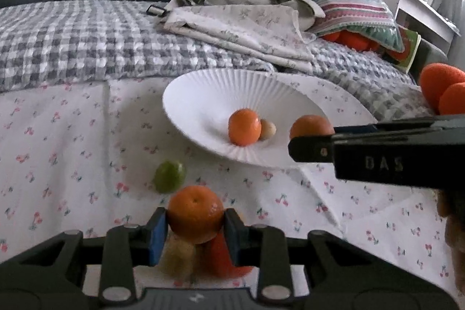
The distance from the yellowish fruit near (179, 257) to the cherry-print cloth near (18, 161) is twenty-one centimetres.
The actual distance between the tangerine near (196, 213) and the green lime near (169, 176) is close to eleven centimetres.
In reality, the green lime near (169, 176) is three centimetres wide.
The tangerine near (196, 213) sits fourteen centimetres from the camera.
The depth at the green lime near (169, 176) is twenty-five centimetres.
From where the picture was taken, the yellowish fruit near (179, 257) is about eighteen centimetres away.
